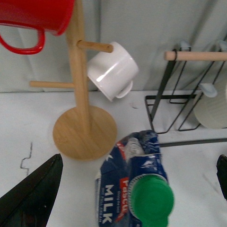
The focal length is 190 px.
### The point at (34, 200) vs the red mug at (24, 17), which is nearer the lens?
The point at (34, 200), it seems.

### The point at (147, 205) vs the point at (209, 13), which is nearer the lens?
The point at (147, 205), it seems.

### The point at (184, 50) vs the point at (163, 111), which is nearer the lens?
The point at (184, 50), it seems.

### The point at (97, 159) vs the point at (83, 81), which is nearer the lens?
The point at (83, 81), it seems.

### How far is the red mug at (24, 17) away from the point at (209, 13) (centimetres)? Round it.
Estimated: 27 cm.

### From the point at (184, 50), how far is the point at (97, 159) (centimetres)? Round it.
Straight line: 25 cm.

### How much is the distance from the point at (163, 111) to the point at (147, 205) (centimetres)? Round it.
It's about 33 cm.

